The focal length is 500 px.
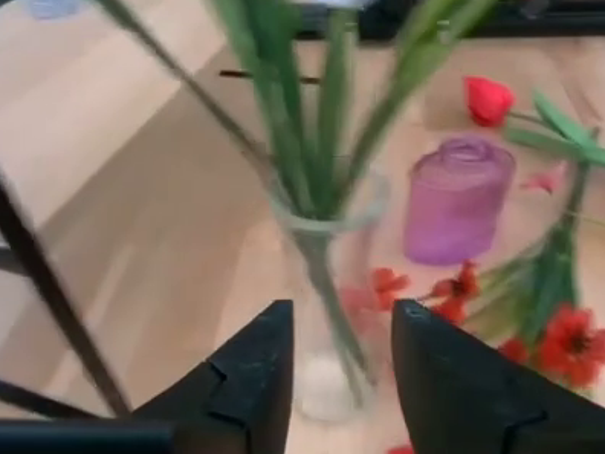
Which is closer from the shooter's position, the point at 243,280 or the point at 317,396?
the point at 317,396

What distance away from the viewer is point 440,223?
1.046ft

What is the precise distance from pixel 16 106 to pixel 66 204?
9.1 cm

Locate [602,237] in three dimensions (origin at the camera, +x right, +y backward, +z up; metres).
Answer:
(0.212, -0.356, -0.008)

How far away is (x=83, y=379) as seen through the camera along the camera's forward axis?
29.0 centimetres

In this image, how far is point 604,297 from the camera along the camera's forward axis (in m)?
0.319

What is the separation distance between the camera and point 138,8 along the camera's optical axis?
323 millimetres

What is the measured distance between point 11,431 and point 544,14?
26.73 inches

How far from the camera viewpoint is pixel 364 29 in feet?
1.963

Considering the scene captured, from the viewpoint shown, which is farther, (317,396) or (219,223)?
(219,223)

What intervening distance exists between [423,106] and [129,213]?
11.74 inches

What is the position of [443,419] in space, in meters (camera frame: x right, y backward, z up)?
(0.022, -0.077, -0.030)

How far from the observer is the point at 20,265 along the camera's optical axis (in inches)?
6.42

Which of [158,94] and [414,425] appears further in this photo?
[158,94]

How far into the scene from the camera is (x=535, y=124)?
46.3cm

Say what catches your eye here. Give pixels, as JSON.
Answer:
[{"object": "glass vase", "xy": [327, 303]}]

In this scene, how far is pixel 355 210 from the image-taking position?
188 mm

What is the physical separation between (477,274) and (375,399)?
0.388ft
